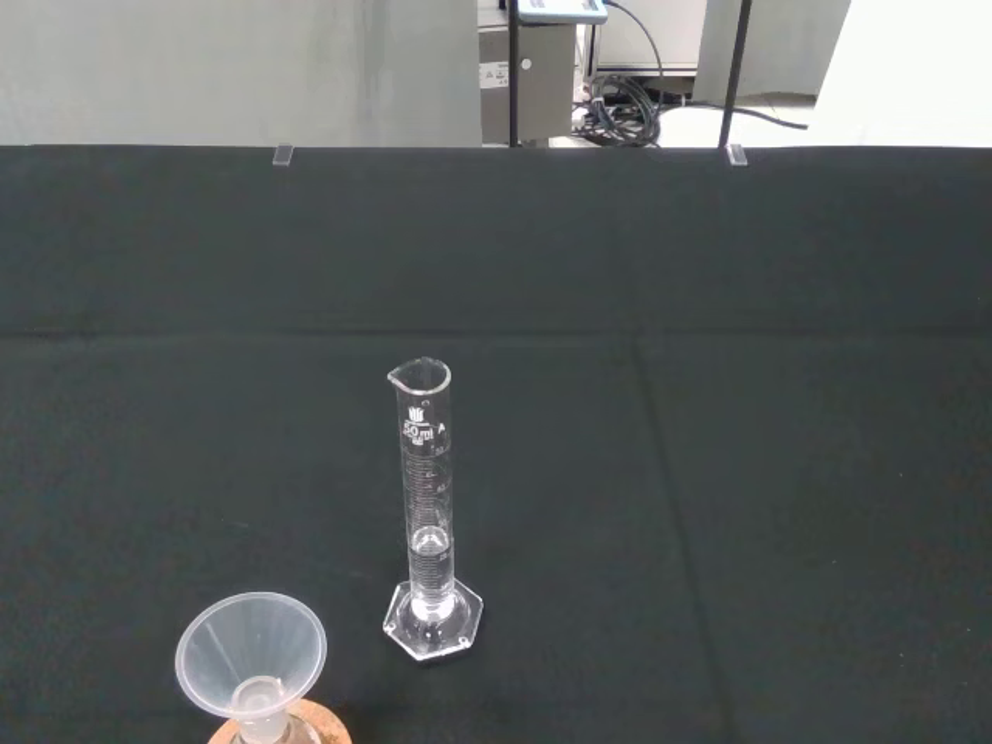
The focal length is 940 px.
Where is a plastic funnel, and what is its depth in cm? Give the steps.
Location: (251, 657)
Opposite edges: (188, 628), (308, 690)
Apparent size = sqrt((308 - 188)^2 + (690 - 628)^2) = 135 px
Real size ≈ 6.2 cm
Depth = focal length * real size / apparent size = 940 * 6.2 / 135 = 43.2 cm
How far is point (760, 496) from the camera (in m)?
0.67
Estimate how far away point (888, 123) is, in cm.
149.1
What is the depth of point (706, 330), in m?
0.81
